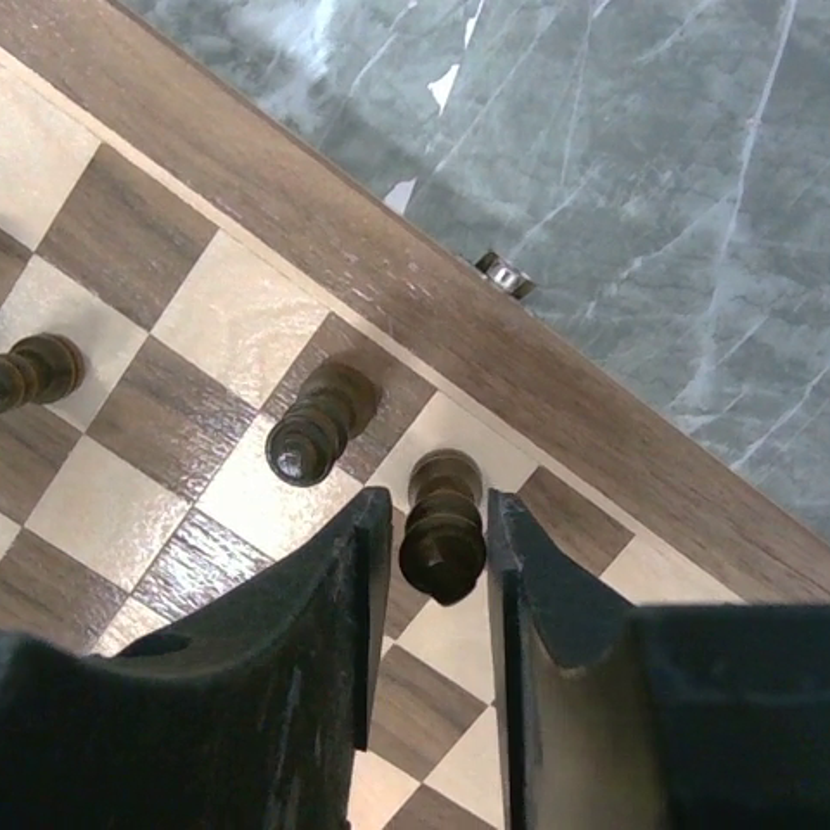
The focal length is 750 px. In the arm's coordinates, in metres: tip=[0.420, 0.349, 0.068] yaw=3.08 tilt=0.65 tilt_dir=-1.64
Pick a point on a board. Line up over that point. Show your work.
Board: pixel (64, 519)
Going straight down, the gripper lands at: (439, 505)
Offset right in the image ≈ -0.094 m
Offset up in the image ≈ -0.015 m
Image right, in the arm's axes = (cos(yaw), sin(yaw)) = (cos(3.08), sin(3.08)) = (-0.998, 0.062)
Image up, in the arm's axes = (-sin(yaw), cos(yaw)) = (-0.062, -0.998)
Move = offset right × image right + offset up × image up = -0.094 × (-0.998, 0.062) + (-0.015) × (-0.062, -0.998) = (0.095, 0.009) m
Target = tip + move = (0.420, 0.349) + (0.095, 0.009) = (0.515, 0.358) m
Distance to move = √(0.095² + 0.009²) = 0.095 m
Lined up before moving (within 0.02 m)? 0.095 ≥ 0.02, so no
